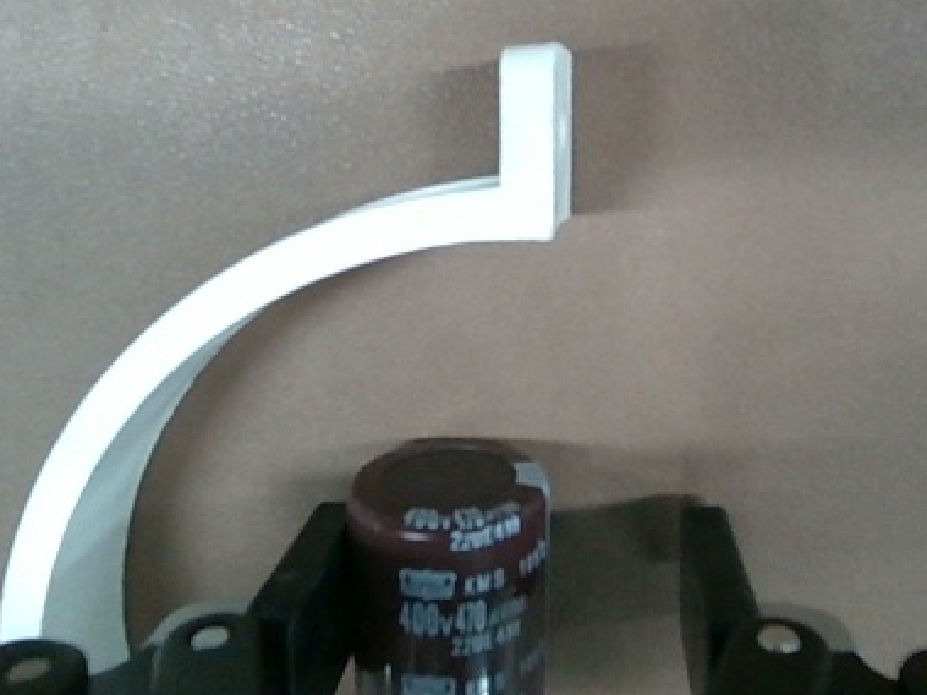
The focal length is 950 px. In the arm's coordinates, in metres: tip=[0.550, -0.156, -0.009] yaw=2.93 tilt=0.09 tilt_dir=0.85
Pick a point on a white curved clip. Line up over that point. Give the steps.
White curved clip: pixel (62, 595)
Going straight down, the gripper lands at: (518, 586)
Offset right in the picture ~ -0.068 m
Offset up in the picture ~ 0.011 m
Picture right, in the arm's axes = (cos(yaw), sin(yaw)) = (cos(2.93), sin(2.93)) = (-0.978, 0.210)
Picture up, in the arm's axes = (-sin(yaw), cos(yaw)) = (-0.210, -0.978)
Move = offset right * picture right + offset up * picture up = -0.068 * (-0.978, 0.210) + 0.011 * (-0.210, -0.978) = (0.064, -0.025) m
Goal = tip + move = (0.550, -0.156) + (0.064, -0.025) = (0.614, -0.181) m
Distance to move = sqrt(0.064**2 + (-0.025)**2) = 0.069 m
Lined up to begin with (within 0.02 m)? 0.069 >= 0.02, so no
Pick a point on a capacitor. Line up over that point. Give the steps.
Capacitor: pixel (448, 512)
Going straight down, the gripper lands at: (518, 586)
Offset right in the picture ~ -0.006 m
Offset up in the picture ~ 0.027 m
Picture right, in the arm's axes = (cos(yaw), sin(yaw)) = (cos(2.93), sin(2.93)) = (-0.978, 0.210)
Picture up, in the arm's axes = (-sin(yaw), cos(yaw)) = (-0.210, -0.978)
Move = offset right * picture right + offset up * picture up = -0.006 * (-0.978, 0.210) + 0.027 * (-0.210, -0.978) = (0.000, -0.028) m
Goal = tip + move = (0.550, -0.156) + (0.000, -0.028) = (0.550, -0.184) m
Distance to move = sqrt(0.000**2 + (-0.028)**2) = 0.028 m
Lined up to begin with (within 0.02 m)? 0.028 >= 0.02, so no
